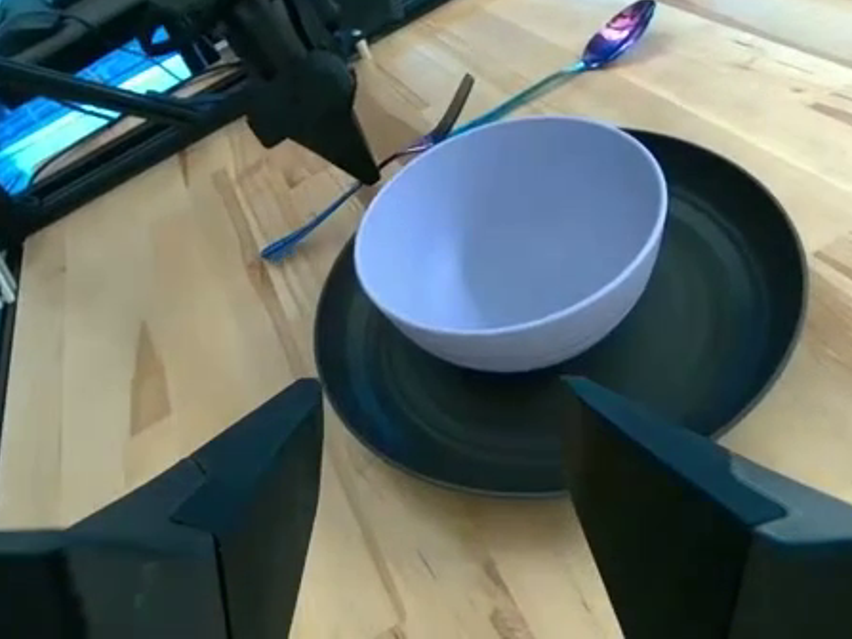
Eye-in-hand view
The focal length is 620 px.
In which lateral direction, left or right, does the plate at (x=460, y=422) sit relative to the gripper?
right

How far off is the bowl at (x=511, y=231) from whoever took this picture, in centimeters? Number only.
37.0

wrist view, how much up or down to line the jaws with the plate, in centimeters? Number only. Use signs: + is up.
-11.8

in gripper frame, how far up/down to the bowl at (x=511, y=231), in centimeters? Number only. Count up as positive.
-3.7

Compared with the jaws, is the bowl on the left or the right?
right

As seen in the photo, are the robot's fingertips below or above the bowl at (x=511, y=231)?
below

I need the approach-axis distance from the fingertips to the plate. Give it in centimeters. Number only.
18.5

